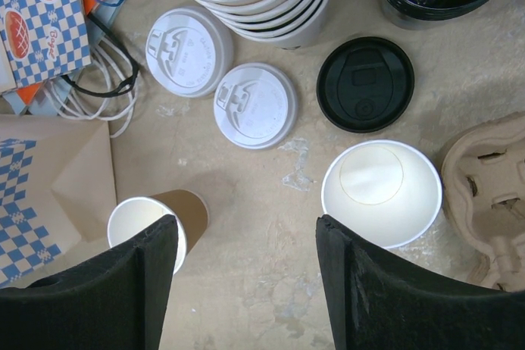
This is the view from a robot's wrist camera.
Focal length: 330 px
[request] Does the black lid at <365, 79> fall inside the left half of the frame?
[reply] no
[request] Would a small pan to the right move the paper bag at <20, 200> closer to the edge of the picture?
[reply] yes
[request] Which side edge of the frame is the black lid farthest from: left or right?
[reply] left
